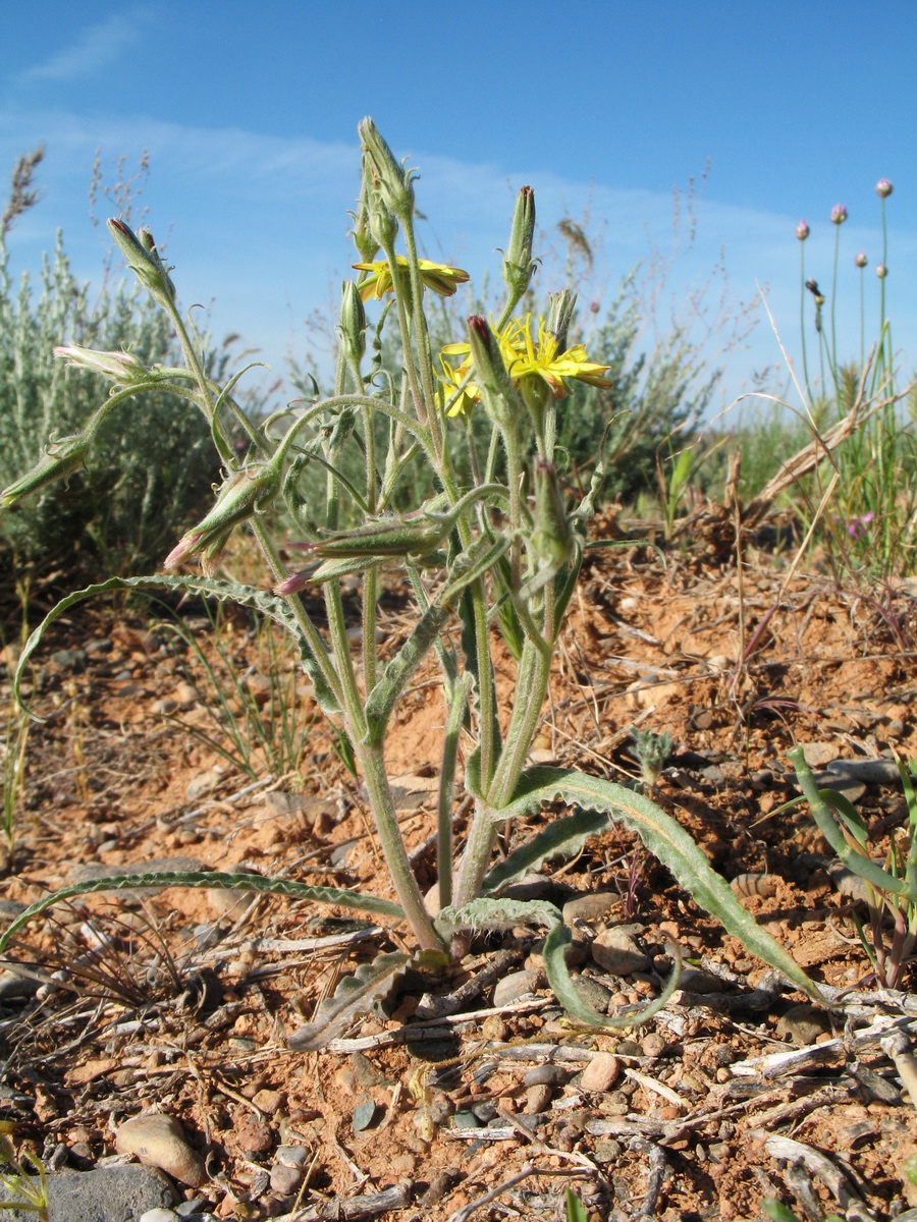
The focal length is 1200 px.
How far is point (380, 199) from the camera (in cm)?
26.0
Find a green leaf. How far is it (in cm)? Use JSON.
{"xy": [662, 848], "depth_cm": 23.4}
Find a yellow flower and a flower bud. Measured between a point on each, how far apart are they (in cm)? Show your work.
Yellow flower: at (521, 365), depth ≈ 25.4 cm
Flower bud: at (230, 509), depth ≈ 24.3 cm
Difference across the image ≈ 6.8 cm
Depth difference = 25.4 − 24.3 = 1.1 cm
Straight-line distance = √(difference across the image² + depth difference²) = √(6.8² + 1.1²) = 6.9 cm
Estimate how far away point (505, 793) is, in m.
0.265
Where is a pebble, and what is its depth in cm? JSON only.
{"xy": [161, 1147], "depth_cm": 25.5}
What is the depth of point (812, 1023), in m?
0.258
